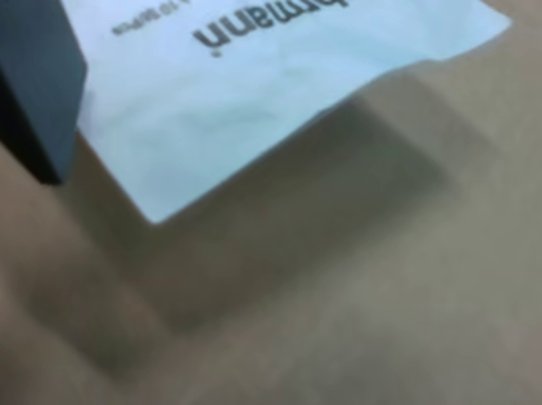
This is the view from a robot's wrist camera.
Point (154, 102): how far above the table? ~0.028 metres.
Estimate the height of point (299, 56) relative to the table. ~0.031 metres.
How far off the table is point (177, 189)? ~0.025 metres.
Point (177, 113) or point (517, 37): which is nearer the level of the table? Point (517, 37).
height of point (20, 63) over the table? ~0.046 metres.
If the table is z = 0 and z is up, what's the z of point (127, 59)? ~0.029 metres.
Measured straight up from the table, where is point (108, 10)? ~0.030 metres.
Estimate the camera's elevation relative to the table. ~0.119 metres.
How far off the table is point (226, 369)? ~0.000 metres.
